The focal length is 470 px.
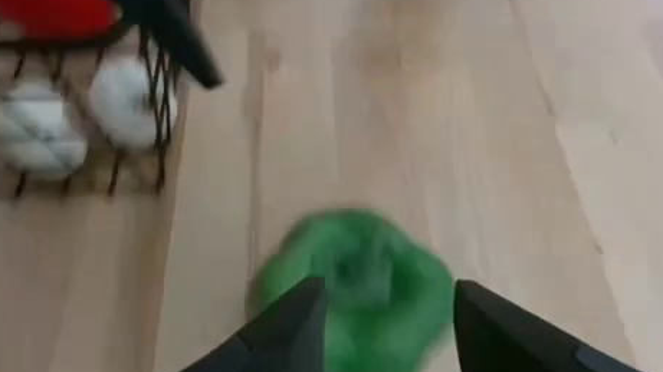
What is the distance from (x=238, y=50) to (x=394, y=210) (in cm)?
16.1

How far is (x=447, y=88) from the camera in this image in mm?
315

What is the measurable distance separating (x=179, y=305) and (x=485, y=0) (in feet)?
1.03

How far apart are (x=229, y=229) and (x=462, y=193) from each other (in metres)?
0.13

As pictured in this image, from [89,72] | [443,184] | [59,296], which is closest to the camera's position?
[59,296]

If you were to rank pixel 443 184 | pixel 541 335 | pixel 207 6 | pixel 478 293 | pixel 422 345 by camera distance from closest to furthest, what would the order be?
pixel 541 335 < pixel 478 293 < pixel 422 345 < pixel 443 184 < pixel 207 6

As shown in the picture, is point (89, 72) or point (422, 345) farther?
point (89, 72)

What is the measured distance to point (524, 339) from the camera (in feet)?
0.24

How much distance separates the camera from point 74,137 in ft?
0.82

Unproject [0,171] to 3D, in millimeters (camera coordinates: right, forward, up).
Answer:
(-188, 272, 8)

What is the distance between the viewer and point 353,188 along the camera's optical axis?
27.0 centimetres

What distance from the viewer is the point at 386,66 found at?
325 mm

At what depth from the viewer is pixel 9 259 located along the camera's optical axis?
0.799 ft

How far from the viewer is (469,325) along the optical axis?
92 mm

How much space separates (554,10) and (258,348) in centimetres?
38.1

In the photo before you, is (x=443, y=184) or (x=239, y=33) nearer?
(x=443, y=184)

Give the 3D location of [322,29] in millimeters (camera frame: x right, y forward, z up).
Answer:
(-6, 344, 112)

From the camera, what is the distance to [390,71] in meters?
0.32

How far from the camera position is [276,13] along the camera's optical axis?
353 mm

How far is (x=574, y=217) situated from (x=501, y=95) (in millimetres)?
97

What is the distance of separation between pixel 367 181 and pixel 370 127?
41 millimetres

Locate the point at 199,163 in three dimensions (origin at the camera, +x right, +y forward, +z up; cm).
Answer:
(-7.7, 27.8, 1.3)

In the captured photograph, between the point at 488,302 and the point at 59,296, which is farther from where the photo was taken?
the point at 59,296
